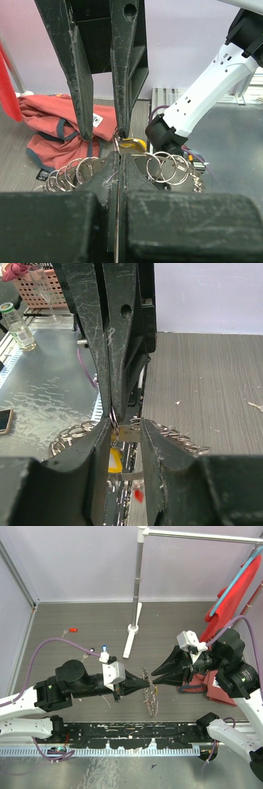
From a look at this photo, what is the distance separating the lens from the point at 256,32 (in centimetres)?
36.1

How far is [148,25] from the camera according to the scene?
0.62 m

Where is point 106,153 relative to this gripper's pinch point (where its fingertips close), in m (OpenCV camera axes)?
(-0.061, 0.044, 0.456)

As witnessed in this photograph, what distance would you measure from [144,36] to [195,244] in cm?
16.6

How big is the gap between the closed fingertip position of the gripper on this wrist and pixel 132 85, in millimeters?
65

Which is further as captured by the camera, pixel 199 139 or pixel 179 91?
pixel 179 91

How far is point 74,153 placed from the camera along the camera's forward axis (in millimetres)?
590

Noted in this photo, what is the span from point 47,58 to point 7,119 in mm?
247

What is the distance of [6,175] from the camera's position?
55.8cm

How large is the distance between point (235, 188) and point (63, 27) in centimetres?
53.7

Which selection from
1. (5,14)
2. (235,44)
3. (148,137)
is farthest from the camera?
(5,14)

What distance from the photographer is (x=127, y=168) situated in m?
0.11

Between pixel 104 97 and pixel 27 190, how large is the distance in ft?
1.35

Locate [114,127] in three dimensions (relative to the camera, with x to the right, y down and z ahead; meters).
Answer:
(-0.048, -0.010, 0.613)

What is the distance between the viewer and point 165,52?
685 mm

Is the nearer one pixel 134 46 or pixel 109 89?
pixel 134 46

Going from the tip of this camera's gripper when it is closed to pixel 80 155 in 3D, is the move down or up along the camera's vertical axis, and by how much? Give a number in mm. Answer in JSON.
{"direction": "down", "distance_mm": 49}

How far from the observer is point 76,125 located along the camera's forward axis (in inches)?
23.07

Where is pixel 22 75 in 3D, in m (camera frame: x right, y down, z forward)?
(-0.404, -0.208, 0.773)

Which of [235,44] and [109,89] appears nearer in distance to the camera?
[235,44]

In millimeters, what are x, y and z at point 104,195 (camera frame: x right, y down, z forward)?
(-10, 23, 76)

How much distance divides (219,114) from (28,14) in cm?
65.9

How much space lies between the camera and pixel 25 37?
66.5 centimetres

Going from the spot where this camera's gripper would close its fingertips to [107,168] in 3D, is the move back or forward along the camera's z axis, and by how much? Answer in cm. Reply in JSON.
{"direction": "back", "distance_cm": 3.8}

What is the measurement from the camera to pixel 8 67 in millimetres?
643

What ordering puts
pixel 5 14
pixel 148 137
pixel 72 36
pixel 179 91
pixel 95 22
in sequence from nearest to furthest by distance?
pixel 72 36 < pixel 95 22 < pixel 148 137 < pixel 5 14 < pixel 179 91

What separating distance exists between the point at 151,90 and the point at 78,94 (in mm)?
674
